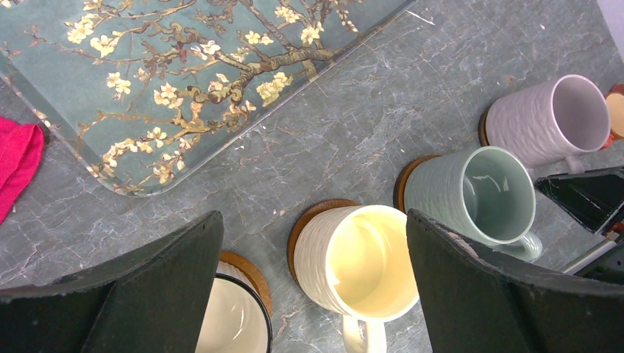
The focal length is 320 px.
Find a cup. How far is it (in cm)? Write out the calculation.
Position in the image: (477, 174)
Opposite edges: (413, 161), (534, 214)
Size in pixels = sqrt((534 - 413)^2 + (214 - 161)^2) = 132 px
Physical size: about 13.2 cm
Depth = focal length * physical size / size in pixels = 320 * 13.2 / 132 = 32.0 cm
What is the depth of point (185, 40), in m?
0.320
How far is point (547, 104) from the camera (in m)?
0.339
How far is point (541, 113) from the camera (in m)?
0.341
